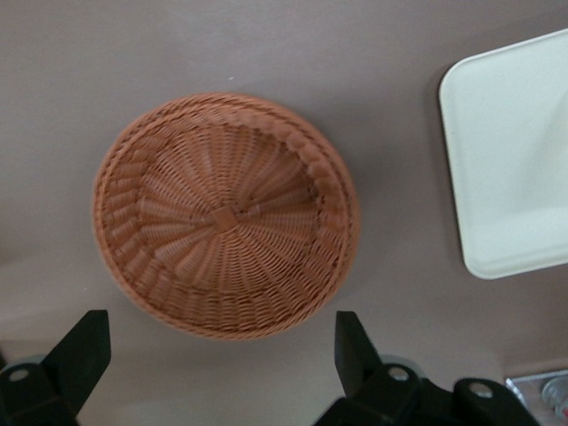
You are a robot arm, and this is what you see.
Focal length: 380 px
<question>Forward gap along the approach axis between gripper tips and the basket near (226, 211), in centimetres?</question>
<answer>~29.2 cm</answer>
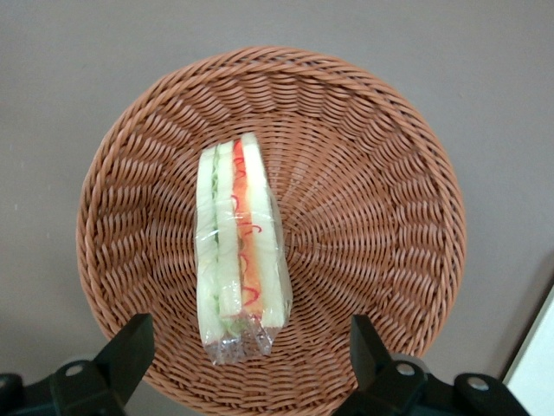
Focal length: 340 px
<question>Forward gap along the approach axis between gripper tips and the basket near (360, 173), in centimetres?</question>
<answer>~13.4 cm</answer>
